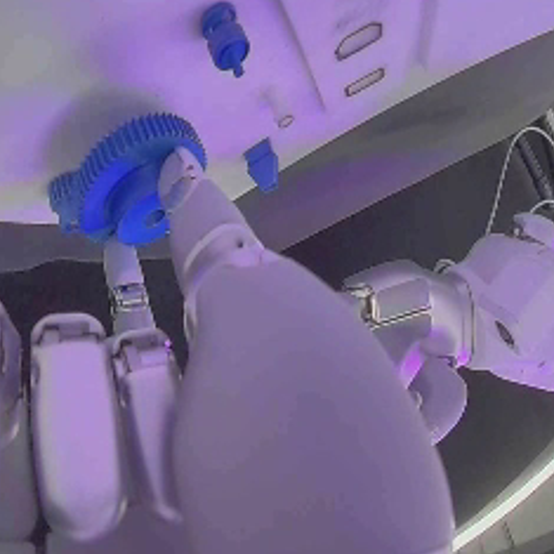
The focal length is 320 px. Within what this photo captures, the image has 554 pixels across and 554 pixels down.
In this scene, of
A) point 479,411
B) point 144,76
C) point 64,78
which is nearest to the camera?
point 64,78

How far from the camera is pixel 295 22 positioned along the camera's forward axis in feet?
0.364

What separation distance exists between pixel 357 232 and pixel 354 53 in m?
0.545

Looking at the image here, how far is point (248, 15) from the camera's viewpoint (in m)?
0.107

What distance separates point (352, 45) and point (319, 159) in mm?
151

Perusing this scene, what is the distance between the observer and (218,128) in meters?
0.172

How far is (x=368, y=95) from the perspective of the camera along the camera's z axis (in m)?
0.190

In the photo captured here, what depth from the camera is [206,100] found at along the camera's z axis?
14.3 cm

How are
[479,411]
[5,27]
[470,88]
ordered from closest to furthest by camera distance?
[5,27], [470,88], [479,411]

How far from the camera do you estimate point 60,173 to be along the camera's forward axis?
132 mm

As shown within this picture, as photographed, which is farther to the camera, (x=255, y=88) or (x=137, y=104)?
(x=255, y=88)

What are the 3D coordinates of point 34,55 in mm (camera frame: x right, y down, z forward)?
(-73, -59, 72)

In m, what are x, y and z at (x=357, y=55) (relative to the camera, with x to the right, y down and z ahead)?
(0.042, -0.087, 0.144)

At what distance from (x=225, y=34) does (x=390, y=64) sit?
0.352 feet

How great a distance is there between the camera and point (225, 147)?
0.195 meters

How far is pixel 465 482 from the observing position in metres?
0.990

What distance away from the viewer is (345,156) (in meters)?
0.307

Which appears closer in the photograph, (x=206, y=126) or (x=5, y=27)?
(x=5, y=27)

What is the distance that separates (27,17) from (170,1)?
0.149 feet

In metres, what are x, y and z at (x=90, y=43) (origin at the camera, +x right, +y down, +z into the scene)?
(-0.058, -0.064, 0.083)

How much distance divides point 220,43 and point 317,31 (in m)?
0.046

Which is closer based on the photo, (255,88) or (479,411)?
(255,88)

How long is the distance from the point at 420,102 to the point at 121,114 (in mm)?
234
